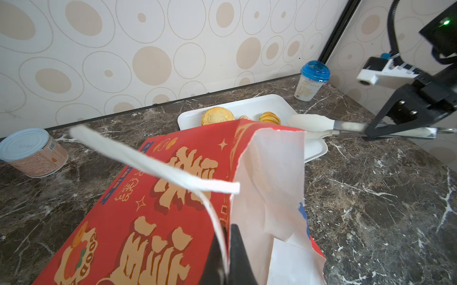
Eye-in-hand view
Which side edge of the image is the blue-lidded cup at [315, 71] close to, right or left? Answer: right
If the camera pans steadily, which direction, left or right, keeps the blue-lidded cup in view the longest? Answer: right
